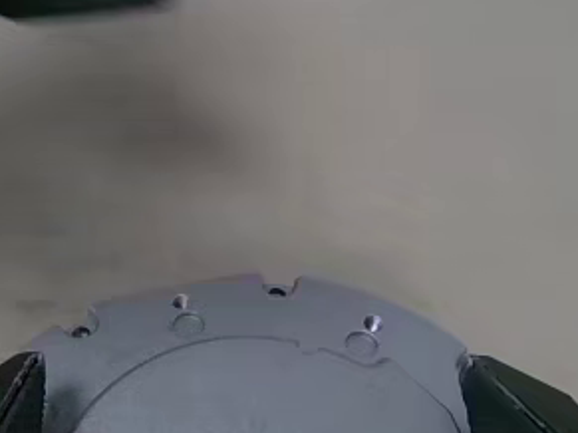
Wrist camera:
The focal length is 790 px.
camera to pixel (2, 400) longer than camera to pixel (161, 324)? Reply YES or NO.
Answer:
NO
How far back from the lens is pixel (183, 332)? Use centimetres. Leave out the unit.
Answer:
11.0
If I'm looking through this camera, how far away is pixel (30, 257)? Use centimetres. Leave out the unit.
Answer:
14.3
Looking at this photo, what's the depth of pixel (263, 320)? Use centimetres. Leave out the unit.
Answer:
11.2
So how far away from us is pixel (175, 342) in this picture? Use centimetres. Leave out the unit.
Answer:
10.8
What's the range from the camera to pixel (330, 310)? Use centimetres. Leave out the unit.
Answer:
11.4
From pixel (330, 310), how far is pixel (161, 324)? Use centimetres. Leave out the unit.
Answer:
2.4
